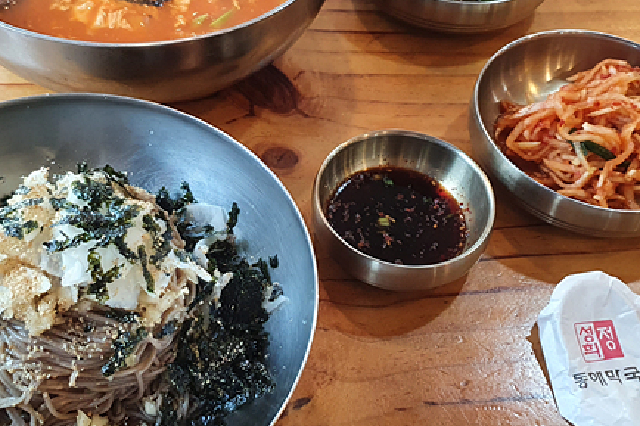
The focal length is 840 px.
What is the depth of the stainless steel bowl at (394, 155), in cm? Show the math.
Edges: (310, 207), (495, 207)
Physical size ~ 9.1 cm
Apparent size = 495 - 310 = 185 px
Distance = focal length * physical size / apparent size = 840 * 9.1 / 185 = 41.3 cm
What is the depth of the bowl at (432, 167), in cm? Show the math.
Edges: (311, 208), (495, 208)
Physical size ~ 9.1 cm
Apparent size = 495 - 311 = 184 px
Distance = focal length * physical size / apparent size = 840 * 9.1 / 184 = 41.5 cm
